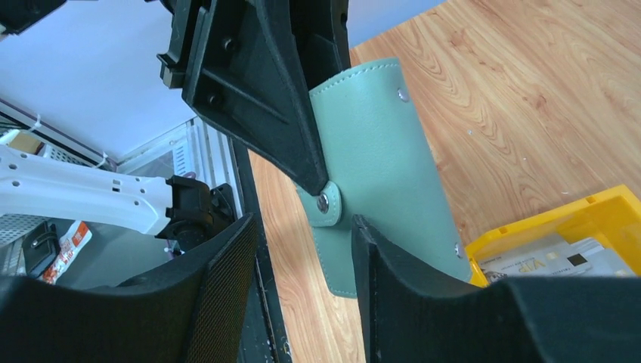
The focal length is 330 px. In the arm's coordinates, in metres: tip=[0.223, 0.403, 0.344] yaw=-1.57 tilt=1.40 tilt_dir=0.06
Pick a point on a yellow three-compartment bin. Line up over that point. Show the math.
Yellow three-compartment bin: at (602, 217)
Going straight down, the gripper lands at: (313, 232)
Offset right in the picture ≈ 0.243 m
Offset up in the picture ≈ 0.084 m
Picture right, in the arm's axes = (cos(yaw), sin(yaw)) = (cos(-1.57), sin(-1.57)) = (0.001, -1.000)
Picture up, in the arm's axes = (-sin(yaw), cos(yaw)) = (1.000, 0.001)
Move = offset right · picture right + offset up · picture up = 0.243 · (0.001, -1.000) + 0.084 · (1.000, 0.001) = (0.084, -0.243) m
Target = tip + move = (0.223, 0.403) + (0.084, -0.243) = (0.307, 0.160) m
Length of the move = √(0.084² + (-0.243)²) = 0.257 m
Already lined up (within 0.02 m)? 0.257 ≥ 0.02, so no
